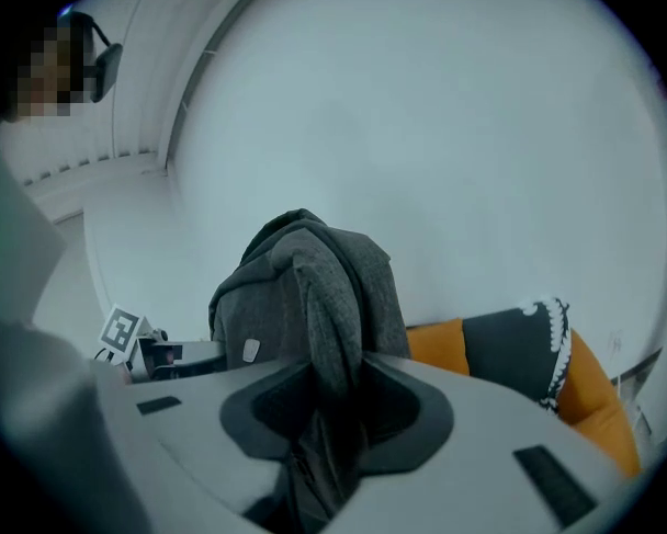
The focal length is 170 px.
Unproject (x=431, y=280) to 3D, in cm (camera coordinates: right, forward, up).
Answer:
(26.7, 41.0, -3.6)

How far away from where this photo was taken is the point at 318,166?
18.91 inches

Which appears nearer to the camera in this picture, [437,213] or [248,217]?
[437,213]

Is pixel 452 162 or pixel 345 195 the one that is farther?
pixel 345 195

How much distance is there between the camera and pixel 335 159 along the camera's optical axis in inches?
17.58

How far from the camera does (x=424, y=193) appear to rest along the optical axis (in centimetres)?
35.9

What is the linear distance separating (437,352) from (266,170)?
0.835 meters

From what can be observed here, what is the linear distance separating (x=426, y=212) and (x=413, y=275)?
0.175m

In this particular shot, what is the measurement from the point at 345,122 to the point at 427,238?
1.333 feet

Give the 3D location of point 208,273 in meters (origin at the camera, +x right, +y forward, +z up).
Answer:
(-1.047, 1.213, -0.055)

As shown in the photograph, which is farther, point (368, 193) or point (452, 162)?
point (368, 193)

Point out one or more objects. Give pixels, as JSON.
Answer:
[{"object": "backpack", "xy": [315, 292]}]

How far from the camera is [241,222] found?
2.549ft

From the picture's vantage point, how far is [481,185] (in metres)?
0.281

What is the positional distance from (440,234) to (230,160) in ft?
3.246

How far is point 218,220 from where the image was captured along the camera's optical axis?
2.961 ft

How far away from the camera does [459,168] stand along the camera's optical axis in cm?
29.5

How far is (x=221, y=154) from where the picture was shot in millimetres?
734
